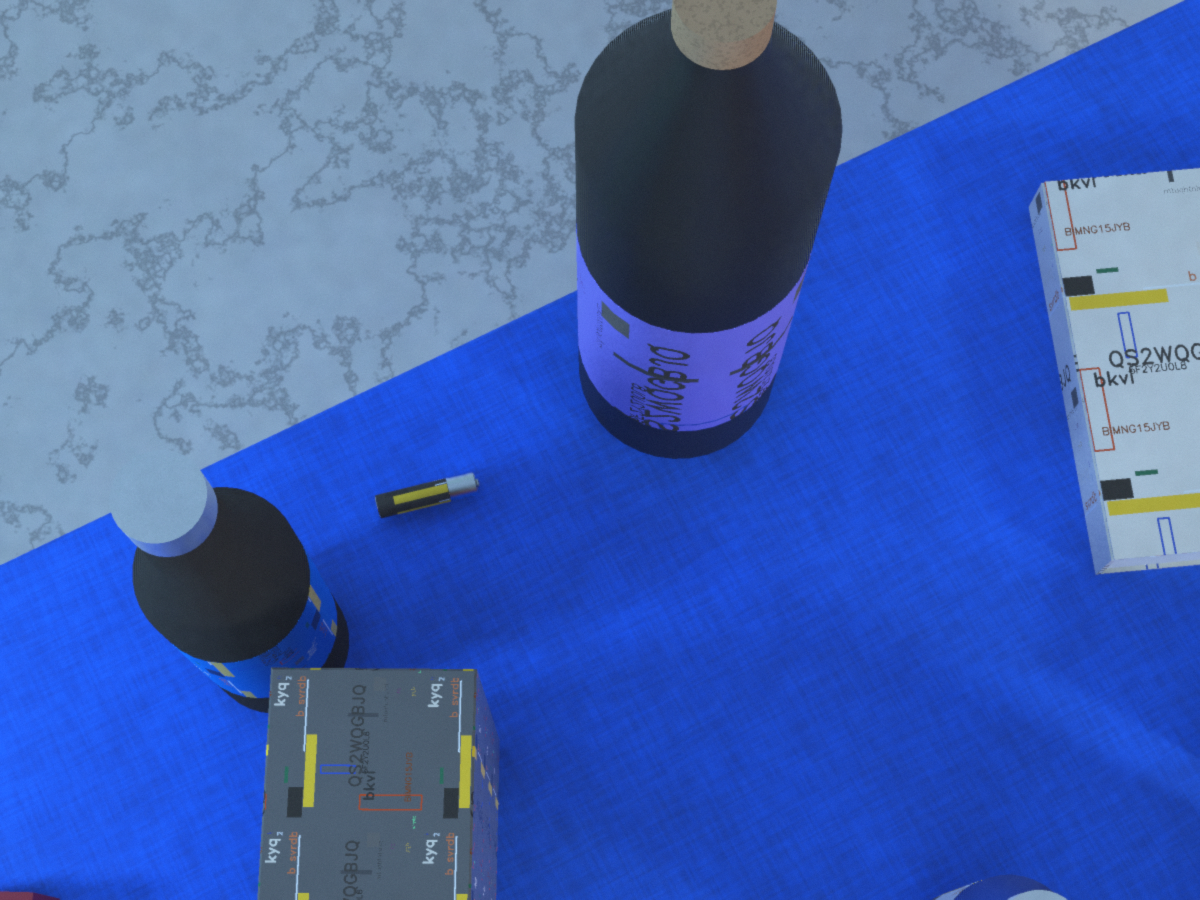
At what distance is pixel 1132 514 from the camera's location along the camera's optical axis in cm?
77.9

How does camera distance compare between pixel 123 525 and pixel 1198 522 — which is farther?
pixel 1198 522

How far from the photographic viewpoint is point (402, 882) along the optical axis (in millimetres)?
597

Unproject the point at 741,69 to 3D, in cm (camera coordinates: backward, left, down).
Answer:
(-54.2, -4.2, -11.2)

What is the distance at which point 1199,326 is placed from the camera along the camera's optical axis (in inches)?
31.67

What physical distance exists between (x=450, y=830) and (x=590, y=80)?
249 millimetres

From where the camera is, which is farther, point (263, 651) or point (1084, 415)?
point (1084, 415)

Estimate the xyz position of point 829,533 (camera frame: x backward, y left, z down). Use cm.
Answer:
(-80.3, -10.0, 3.6)

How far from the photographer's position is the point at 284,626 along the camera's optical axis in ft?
2.17

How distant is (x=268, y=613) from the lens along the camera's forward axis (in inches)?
25.34

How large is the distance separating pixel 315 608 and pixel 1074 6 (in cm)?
133.3

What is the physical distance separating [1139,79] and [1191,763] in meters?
0.32

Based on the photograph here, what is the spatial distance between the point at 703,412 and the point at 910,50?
3.677ft

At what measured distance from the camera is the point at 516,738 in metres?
0.78

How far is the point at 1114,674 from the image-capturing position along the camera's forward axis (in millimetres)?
785

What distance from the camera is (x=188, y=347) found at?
5.526ft

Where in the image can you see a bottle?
(224, 577)
